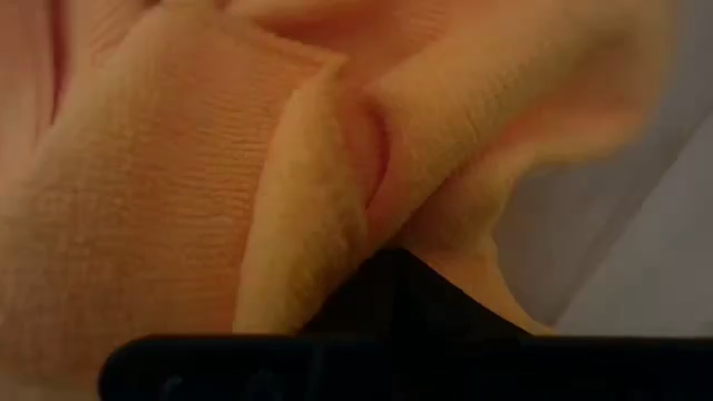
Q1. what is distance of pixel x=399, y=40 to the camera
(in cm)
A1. 10.7 cm.

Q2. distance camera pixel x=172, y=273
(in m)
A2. 0.105 m.

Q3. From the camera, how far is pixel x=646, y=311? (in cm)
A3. 12.9 cm.

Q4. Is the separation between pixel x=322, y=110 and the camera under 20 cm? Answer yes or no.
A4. Yes.

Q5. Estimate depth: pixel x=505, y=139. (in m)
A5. 0.108 m.

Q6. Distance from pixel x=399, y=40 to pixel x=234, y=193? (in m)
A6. 0.066 m.

